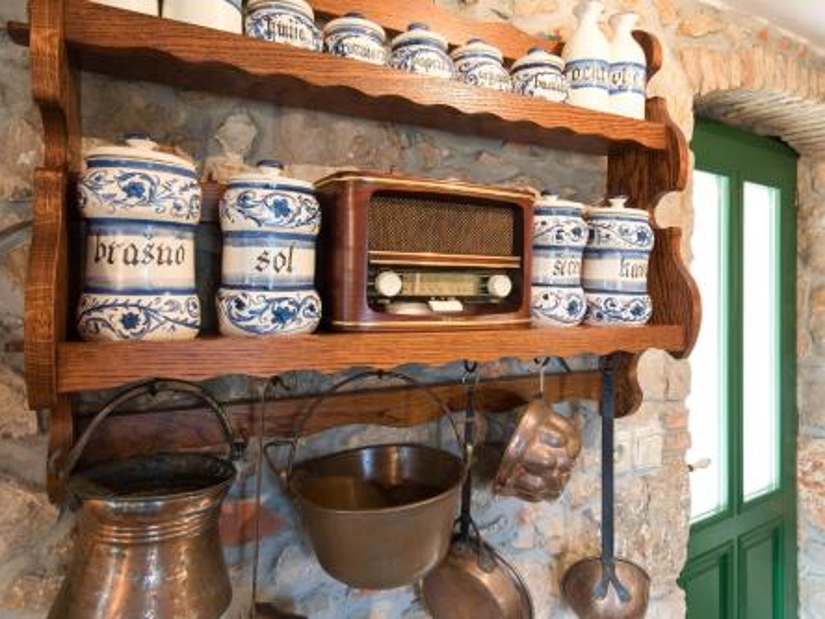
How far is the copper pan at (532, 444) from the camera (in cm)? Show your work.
Edges: (548, 402), (510, 496)
Actual size ~ 16.6 cm
Size in pixels = sqrt((548 - 510)**2 + (496 - 402)**2) = 101 px
Focal length ~ 550 px
Depth = focal length * actual size / size in pixels = 550 * 16.6 / 101 = 90.4 cm
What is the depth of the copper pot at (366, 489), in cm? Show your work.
Edges: (370, 370), (370, 591)
Actual size ~ 29.3 cm
Size in pixels = 591 - 370 = 221 px
Depth = focal length * actual size / size in pixels = 550 * 29.3 / 221 = 72.9 cm
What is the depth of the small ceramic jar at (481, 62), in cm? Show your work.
Edges: (454, 70), (508, 71)
Actual size ~ 8.1 cm
Size in pixels = sqrt((508 - 454)**2 + (71 - 70)**2) = 54 px
Depth = focal length * actual size / size in pixels = 550 * 8.1 / 54 = 82.5 cm
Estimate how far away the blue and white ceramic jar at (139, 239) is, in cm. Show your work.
Edges: (139, 137), (139, 341)
Actual size ~ 20.5 cm
Size in pixels = 341 - 137 = 204 px
Depth = focal length * actual size / size in pixels = 550 * 20.5 / 204 = 55.3 cm
